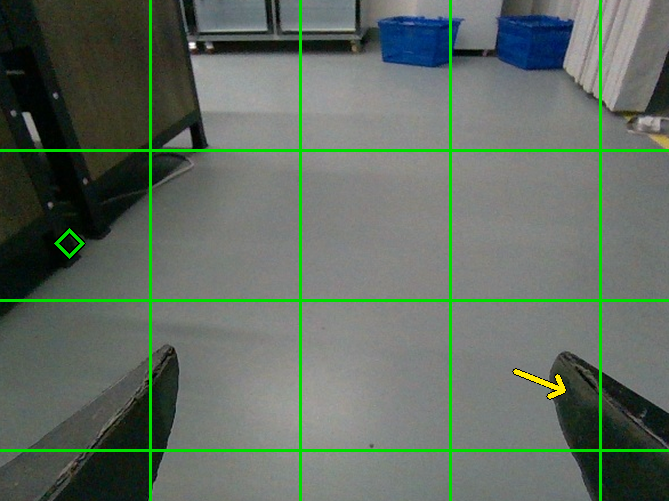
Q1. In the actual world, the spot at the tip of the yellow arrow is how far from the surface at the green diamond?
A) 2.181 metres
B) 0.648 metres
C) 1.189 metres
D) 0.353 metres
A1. C)

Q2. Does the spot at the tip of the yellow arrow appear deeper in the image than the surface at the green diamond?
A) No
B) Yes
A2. A)

